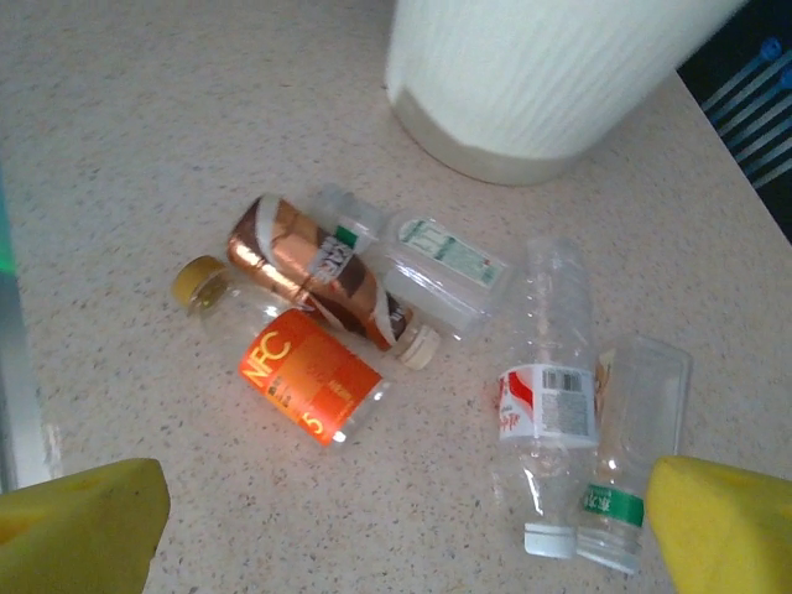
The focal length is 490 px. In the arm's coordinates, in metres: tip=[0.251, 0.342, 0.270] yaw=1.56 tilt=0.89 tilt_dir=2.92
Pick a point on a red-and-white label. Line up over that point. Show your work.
Red-and-white label: at (546, 399)
Spot straight below the gripper: (309, 500)
Gap right in the picture ≈ 0.148 m
Gap up in the picture ≈ 0.062 m
Picture right, in the arm's axes = (cos(yaw), sin(yaw)) = (cos(1.56), sin(1.56)) = (0.011, 1.000)
Picture up, in the arm's axes = (-sin(yaw), cos(yaw)) = (-1.000, 0.011)
Move = gap right × picture right + gap up × picture up = 0.148 × (0.011, 1.000) + 0.062 × (-1.000, 0.011) = (-0.060, 0.149) m
New position = tip + move = (0.251, 0.342) + (-0.060, 0.149) = (0.191, 0.491) m
Distance to move = √((-0.060)² + 0.149²) = 0.161 m
Lined up already (within 0.02 m)? 0.161 ≥ 0.02, so no
